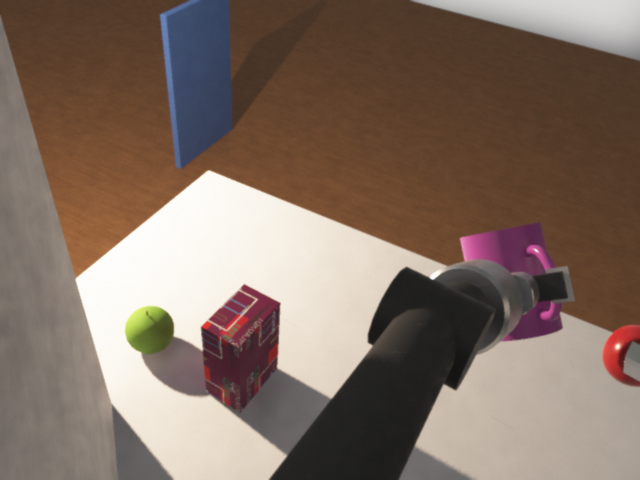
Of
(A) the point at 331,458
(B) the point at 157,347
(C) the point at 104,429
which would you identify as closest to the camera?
(A) the point at 331,458

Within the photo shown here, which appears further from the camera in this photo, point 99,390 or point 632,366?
point 99,390

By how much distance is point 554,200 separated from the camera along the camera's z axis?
288.7 cm

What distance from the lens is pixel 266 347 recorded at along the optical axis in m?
0.856

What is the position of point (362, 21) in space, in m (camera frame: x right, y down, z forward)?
(0.315, -1.621, 4.364)

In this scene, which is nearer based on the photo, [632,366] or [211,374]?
[632,366]

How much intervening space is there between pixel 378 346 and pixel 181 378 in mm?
660

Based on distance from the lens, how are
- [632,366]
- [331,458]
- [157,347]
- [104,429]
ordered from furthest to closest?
[157,347] > [104,429] > [632,366] > [331,458]

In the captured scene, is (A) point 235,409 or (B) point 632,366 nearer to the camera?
(B) point 632,366

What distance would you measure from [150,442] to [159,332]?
161 mm

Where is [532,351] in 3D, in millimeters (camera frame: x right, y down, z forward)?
(362, 190, 1003)

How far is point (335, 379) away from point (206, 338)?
9.36 inches

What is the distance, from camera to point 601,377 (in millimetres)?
974

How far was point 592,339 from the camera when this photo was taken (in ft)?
3.391

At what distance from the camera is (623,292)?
8.022 ft

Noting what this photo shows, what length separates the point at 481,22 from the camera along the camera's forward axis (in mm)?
4534

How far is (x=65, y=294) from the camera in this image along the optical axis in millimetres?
590

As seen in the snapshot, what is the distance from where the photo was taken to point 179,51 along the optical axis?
8.179 ft

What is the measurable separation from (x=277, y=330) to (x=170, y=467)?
0.773 ft

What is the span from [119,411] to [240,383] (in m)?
0.192

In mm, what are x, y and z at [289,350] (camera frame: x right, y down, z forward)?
(-50, 181, 965)

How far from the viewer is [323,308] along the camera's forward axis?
1038 millimetres

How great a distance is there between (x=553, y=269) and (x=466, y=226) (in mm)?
2241
